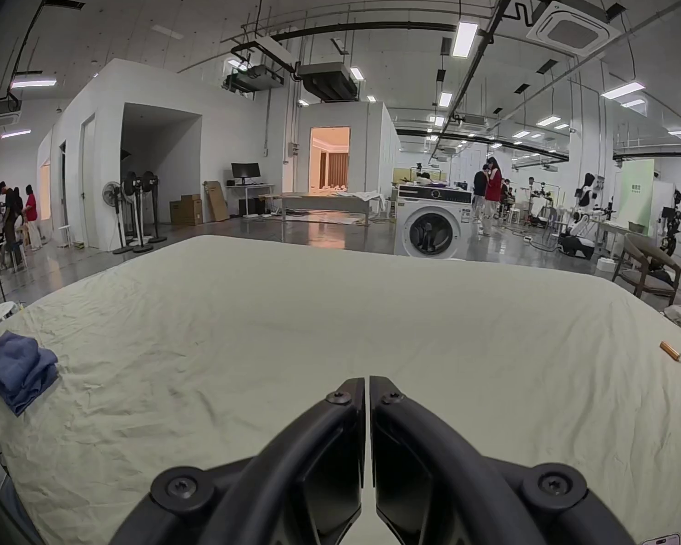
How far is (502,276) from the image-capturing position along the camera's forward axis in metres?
0.773

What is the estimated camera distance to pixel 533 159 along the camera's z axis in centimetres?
595.6

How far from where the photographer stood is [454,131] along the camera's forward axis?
6.832 m

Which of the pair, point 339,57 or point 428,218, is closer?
point 428,218

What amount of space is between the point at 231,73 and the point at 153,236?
14.154 feet

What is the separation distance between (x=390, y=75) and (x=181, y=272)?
940.1 centimetres

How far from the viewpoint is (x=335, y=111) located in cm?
627.5

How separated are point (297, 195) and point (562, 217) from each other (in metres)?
6.837

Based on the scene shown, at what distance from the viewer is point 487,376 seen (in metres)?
0.345

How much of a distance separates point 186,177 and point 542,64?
33.227 ft

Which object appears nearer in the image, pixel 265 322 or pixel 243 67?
pixel 265 322

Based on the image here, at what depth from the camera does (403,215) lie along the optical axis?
1.981m

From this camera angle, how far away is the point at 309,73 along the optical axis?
15.623ft

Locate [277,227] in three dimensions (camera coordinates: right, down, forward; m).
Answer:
(-1.209, -0.859, 4.875)

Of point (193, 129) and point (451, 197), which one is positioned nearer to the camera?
point (451, 197)

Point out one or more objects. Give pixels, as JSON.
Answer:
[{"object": "shirt", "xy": [21, 369]}]

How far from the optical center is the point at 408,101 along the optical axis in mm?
7294

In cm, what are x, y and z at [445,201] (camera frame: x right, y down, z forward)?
(80.5, -54.8, 184.9)
